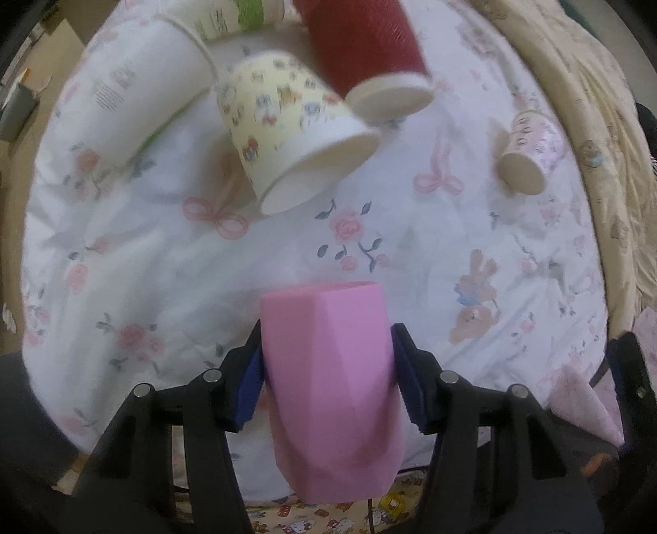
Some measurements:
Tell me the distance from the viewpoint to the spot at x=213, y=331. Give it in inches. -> The spot at x=213, y=331 sits about 5.3 inches away.
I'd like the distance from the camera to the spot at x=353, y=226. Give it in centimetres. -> I'd say 16.1 centimetres.
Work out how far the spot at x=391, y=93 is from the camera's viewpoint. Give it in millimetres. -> 117 millimetres, roughly.
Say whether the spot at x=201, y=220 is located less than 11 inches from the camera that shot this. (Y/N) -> Y
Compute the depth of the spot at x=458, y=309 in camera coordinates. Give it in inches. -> The camera is 6.9 inches from the spot at x=458, y=309.
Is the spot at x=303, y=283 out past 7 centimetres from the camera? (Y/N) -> Y
